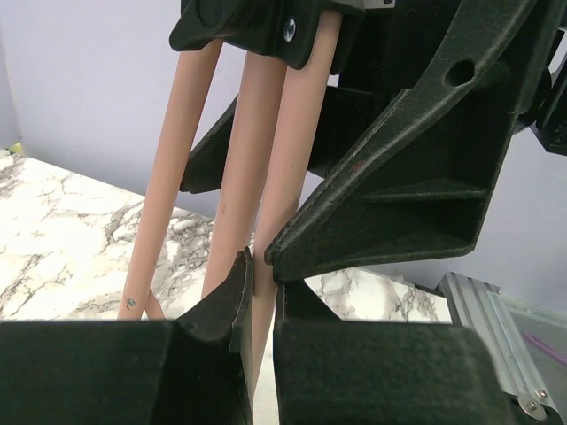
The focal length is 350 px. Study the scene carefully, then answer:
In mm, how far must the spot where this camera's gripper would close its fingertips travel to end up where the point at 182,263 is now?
320

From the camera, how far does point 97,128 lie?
1.777 ft

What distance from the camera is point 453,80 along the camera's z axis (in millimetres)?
102

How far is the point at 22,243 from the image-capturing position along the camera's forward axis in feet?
1.311

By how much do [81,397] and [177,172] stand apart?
0.413 feet

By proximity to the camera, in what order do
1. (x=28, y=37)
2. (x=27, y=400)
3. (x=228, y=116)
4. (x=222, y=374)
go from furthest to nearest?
(x=28, y=37)
(x=228, y=116)
(x=222, y=374)
(x=27, y=400)

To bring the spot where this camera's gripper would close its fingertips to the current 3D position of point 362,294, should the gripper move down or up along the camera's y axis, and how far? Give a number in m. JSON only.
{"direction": "down", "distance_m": 0.089}

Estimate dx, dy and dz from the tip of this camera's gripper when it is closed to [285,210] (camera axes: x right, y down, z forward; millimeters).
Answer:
(6, -21, -30)

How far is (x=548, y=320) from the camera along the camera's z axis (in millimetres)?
540

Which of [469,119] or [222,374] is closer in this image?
[222,374]

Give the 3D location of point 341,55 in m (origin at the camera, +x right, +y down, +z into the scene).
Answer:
(0.019, -0.055, 0.118)

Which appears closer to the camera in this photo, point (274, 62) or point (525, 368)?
point (274, 62)

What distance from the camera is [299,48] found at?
0.104m

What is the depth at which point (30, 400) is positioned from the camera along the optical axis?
0.096 ft

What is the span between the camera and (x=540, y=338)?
1.641ft

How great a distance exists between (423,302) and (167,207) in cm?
44.8

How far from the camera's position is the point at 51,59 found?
49.9cm

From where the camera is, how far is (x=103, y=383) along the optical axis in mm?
30

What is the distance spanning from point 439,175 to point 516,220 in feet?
1.548

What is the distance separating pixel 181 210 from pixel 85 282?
185mm

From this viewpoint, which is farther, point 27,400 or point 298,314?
point 298,314

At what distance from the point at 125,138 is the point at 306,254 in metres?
0.524

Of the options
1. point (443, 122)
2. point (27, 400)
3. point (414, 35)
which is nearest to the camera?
point (27, 400)

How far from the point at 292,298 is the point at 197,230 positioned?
0.429 metres

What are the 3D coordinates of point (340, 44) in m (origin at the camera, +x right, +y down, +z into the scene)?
(0.018, -0.057, 0.115)

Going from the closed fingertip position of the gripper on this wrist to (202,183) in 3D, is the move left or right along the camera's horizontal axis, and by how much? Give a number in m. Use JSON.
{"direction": "left", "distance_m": 0.034}

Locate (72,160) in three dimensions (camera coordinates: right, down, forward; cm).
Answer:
(-36.0, -9.5, 57.9)
